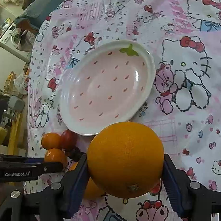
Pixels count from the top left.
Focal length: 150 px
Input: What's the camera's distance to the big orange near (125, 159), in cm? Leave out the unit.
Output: 9.2
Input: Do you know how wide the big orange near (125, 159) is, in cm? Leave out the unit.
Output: 5.5
